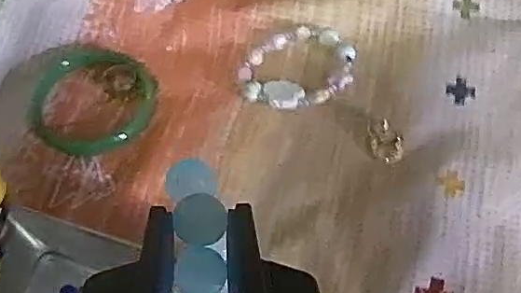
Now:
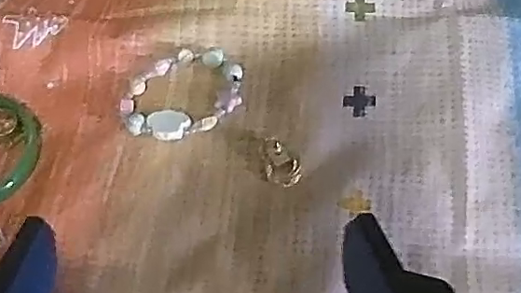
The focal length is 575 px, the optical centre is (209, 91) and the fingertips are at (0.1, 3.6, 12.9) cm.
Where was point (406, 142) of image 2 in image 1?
[499, 133]
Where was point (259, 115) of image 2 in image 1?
[367, 94]
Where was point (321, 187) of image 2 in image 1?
[419, 165]
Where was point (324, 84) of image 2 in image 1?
[429, 73]
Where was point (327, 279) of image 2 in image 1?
[420, 249]
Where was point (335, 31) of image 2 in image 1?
[442, 26]
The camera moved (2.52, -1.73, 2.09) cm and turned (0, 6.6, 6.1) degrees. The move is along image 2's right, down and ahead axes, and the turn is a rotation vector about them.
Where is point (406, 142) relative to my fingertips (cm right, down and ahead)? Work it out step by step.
Match in image 1: (499, 133)
Lens distortion: large, but it mostly cancels out here
Corrected for the turn = (499, 133) rotated by (0, -6.6, -6.1) degrees = (423, 105)
Shift in y = 105 - 142 = -37 px
Pixels from centre = 105 - 91 = 14 px
Depth = (focal length × move down - pixels from centre × move ahead) / shift = (575 × (-1.73) - 14 × 2.09) / (-37) = (-994.75 - 29.26) / (-37) = -1024.01 / (-37) = 27.7 cm
Right of the camera ≈ 9.9 cm
Down from the camera ≈ 2.6 cm
Offset = (right, down, depth) - fingertips = (9.9, 2.6, 27.7) - (0.1, 3.6, 12.9) = (9.8, -1.0, 14.8) cm
Between the fingers? no
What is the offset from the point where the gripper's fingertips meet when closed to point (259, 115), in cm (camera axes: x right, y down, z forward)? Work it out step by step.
Match in image 1: (367, 94)
Lens distortion: too large to triangulate
Depth ≈ 29.3 cm
Right of the camera = (x - centre x) × depth / focal length = (259 - 209) × 29.3 / 575 = 2.5 cm
Down from the camera = (y - centre y) × depth / focal length = (115 - 91) × 29.3 / 575 = 1.2 cm
Offset = (right, down, depth) - fingertips = (2.5, 1.2, 29.3) - (0.1, 3.6, 12.9) = (2.4, -2.4, 16.4) cm
Between the fingers? no
